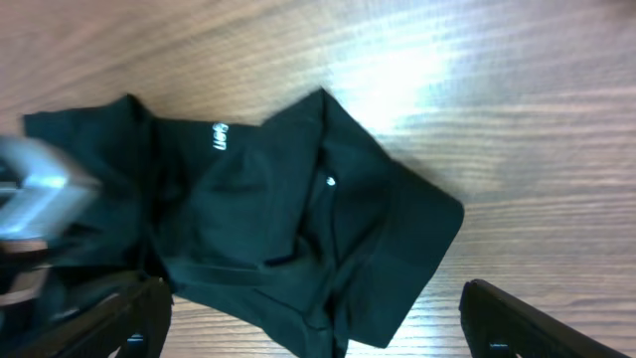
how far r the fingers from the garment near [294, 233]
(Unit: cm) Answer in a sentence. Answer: The garment is 17.6 centimetres away.
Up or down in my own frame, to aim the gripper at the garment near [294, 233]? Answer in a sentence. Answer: Move the gripper down.
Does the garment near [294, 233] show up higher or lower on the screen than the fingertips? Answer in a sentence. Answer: In the picture, the garment near [294, 233] appears higher than the fingertips.
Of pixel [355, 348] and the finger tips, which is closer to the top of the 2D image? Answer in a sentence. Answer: The finger tips are closer to the top edge than pixel [355, 348].
